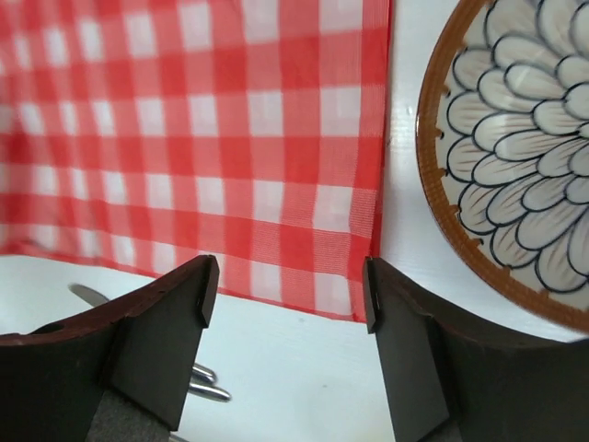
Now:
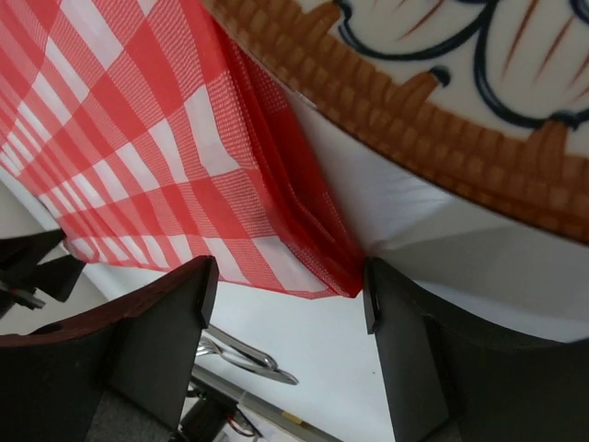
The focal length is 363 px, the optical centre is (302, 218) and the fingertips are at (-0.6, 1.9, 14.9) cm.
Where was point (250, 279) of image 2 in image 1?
[285, 299]
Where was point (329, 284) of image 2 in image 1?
[356, 314]
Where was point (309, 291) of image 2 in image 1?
[337, 314]
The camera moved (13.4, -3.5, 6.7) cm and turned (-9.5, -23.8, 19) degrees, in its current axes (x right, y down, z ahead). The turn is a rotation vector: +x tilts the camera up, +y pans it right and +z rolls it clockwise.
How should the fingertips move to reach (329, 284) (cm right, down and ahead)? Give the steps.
Match in image 1: (356, 314)
Lens distortion: small
With the camera's turn undone = (356, 314) rotated by (9.5, 23.8, -19) degrees = (549, 210)
Disparity in x = 549 − 329 = 220 px
Pixels from centre = 549 − 302 = 247 px
Depth = (focal length × move right − pixels from centre × move ahead) / disparity = (363 × 13.4 − 247 × 6.7) / 220 = (4864.2 − 1654.9) / 220 = 3209.3 / 220 = 14.6 cm
Right of the camera = (x − centre x) × depth / focal length = (329 − 302) × 14.6 / 363 = 1.1 cm
Down from the camera = (y − centre y) × depth / focal length = (284 − 218) × 14.6 / 363 = 2.7 cm
Offset = (right, down, depth) − fingertips = (1.1, 2.7, 14.6) − (-0.6, 1.9, 14.9) = (1.7, 0.8, -0.3) cm
Between the fingers? yes
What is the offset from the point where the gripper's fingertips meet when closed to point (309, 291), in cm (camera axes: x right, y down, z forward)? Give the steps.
Match in image 1: (337, 314)
Lens distortion: small
With the camera's turn undone = (337, 314) rotated by (9.5, 23.8, -19) degrees = (524, 216)
Disparity in x = 524 − 309 = 215 px
Pixels from centre = 524 − 302 = 222 px
Depth = (focal length × move right − pixels from centre × move ahead) / disparity = (363 × 13.4 − 222 × 6.7) / 215 = (4864.2 − 1487.4) / 215 = 3376.8 / 215 = 15.7 cm
Right of the camera = (x − centre x) × depth / focal length = (309 − 302) × 15.7 / 363 = 0.3 cm
Down from the camera = (y − centre y) × depth / focal length = (291 − 218) × 15.7 / 363 = 3.2 cm
Offset = (right, down, depth) − fingertips = (0.3, 3.2, 15.7) − (-0.6, 1.9, 14.9) = (0.9, 1.3, 0.8) cm
Between the fingers? maybe
